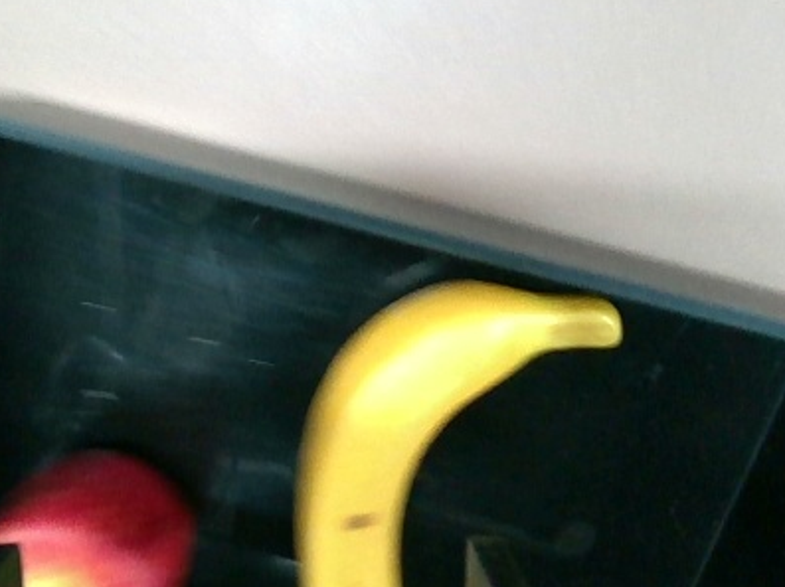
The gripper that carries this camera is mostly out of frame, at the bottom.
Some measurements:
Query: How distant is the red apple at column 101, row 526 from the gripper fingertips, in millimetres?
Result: The red apple at column 101, row 526 lies roughly 106 mm from the fingertips.
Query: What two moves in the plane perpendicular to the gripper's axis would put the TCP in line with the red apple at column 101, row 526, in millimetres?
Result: The sideways and vertical offset from the gripper's axis to the red apple at column 101, row 526 is 55 mm left and 30 mm down.
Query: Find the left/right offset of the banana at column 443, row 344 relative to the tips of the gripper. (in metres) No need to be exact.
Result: The lateral move that lines the hand up with the banana at column 443, row 344 is 0.05 m right.
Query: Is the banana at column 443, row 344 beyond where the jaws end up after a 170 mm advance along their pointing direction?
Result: No.
